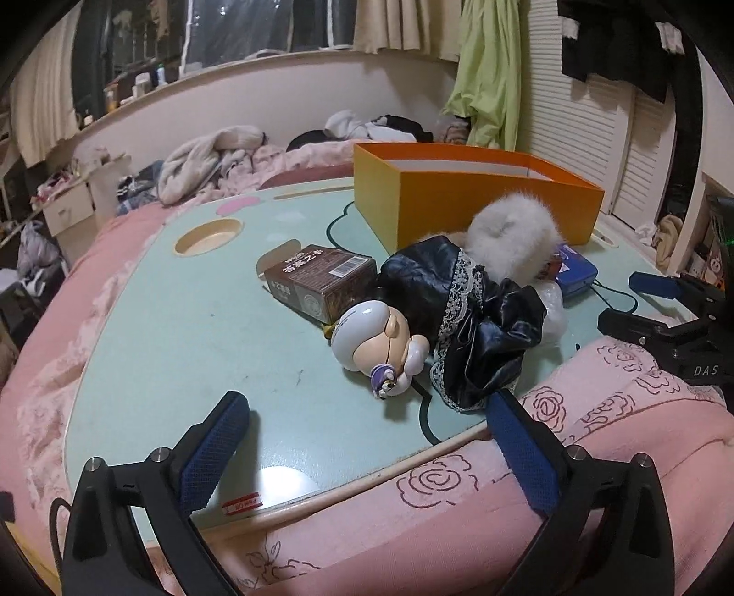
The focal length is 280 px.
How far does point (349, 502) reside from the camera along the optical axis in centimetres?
8.4

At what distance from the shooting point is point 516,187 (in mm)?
169

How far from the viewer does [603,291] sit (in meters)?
0.179

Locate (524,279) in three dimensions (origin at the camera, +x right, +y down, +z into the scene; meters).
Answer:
(0.078, -0.015, 0.124)

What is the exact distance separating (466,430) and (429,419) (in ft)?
0.056

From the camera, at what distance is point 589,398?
90 mm

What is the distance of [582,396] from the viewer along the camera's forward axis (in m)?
0.092

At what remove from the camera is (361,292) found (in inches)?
5.66

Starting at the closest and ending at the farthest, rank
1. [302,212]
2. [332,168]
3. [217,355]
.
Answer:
[217,355] < [302,212] < [332,168]

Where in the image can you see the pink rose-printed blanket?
(597, 440)

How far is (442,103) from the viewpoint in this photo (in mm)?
1176

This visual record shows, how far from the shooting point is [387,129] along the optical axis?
101.9 centimetres

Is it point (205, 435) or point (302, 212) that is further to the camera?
point (302, 212)

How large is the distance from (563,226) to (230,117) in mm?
1420

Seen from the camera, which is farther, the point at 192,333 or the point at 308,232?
the point at 308,232

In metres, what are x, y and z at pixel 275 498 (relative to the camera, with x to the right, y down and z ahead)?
(-0.034, 0.070, 0.086)

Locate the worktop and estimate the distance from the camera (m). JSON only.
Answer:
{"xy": [184, 330], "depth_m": 0.151}

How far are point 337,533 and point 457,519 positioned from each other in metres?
0.039

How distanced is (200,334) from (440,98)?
5.255 feet

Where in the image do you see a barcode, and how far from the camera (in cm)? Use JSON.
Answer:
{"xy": [352, 266], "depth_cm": 14.2}
